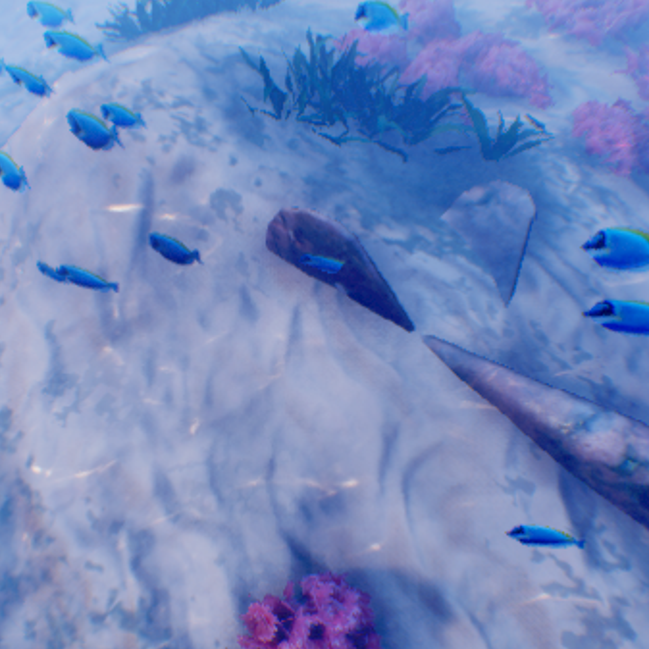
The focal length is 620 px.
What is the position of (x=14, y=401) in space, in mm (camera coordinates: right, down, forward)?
(-3530, 888, 6649)

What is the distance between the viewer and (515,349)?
6.75 m

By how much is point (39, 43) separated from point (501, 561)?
1603 cm

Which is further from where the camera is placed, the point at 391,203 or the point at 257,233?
the point at 391,203

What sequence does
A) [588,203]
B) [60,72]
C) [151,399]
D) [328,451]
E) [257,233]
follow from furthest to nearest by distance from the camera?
[60,72] → [588,203] → [257,233] → [151,399] → [328,451]

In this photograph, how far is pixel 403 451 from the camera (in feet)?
19.3

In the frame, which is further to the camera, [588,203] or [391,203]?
[588,203]

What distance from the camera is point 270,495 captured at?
5597 mm

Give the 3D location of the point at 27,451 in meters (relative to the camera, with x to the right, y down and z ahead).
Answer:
(-3.18, 1.37, 6.23)

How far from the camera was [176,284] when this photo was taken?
6888 millimetres

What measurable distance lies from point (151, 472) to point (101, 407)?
3.37 feet

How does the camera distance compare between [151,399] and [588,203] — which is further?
[588,203]

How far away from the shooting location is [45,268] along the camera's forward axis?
23.4ft

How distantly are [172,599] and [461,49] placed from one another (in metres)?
10.6

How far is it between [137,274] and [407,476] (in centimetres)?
374

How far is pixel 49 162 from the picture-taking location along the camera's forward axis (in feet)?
25.5

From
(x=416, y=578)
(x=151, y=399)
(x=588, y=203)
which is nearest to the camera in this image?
(x=416, y=578)

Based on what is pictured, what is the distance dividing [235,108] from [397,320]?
12.5 ft

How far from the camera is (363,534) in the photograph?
216 inches

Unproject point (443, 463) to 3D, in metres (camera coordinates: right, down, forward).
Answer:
(1.11, 1.34, 5.88)

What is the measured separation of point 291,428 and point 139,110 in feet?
15.1

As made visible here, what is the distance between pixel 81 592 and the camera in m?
5.22

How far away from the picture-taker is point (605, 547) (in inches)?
225
